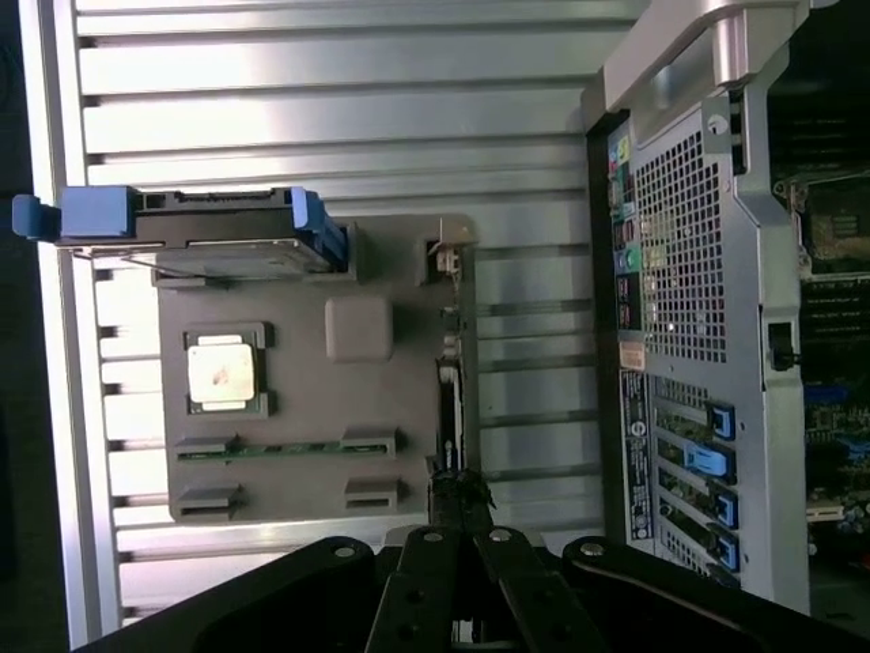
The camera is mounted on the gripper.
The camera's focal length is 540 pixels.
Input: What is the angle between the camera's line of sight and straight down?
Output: 2°
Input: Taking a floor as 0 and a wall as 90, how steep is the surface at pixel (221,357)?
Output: 2°
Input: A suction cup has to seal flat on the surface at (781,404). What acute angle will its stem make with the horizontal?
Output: 89°
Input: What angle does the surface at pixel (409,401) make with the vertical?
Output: 90°
